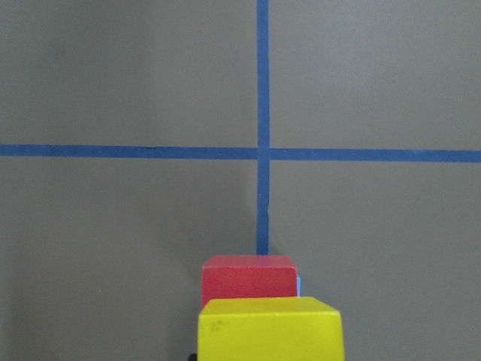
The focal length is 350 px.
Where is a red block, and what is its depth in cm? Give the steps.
Location: (248, 279)
Endpoints: (201, 282), (297, 271)
Apparent size = √((297 − 201)² + (282 − 271)²) = 97 px
Physical size ≈ 5.0 cm
Distance from the camera = focal length × physical size / apparent size = 350 × 5.0 / 97 = 18.0 cm
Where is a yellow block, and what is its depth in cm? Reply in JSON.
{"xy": [270, 329], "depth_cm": 13.2}
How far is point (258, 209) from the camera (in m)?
0.285
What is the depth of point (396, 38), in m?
0.294
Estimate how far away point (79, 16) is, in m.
0.305
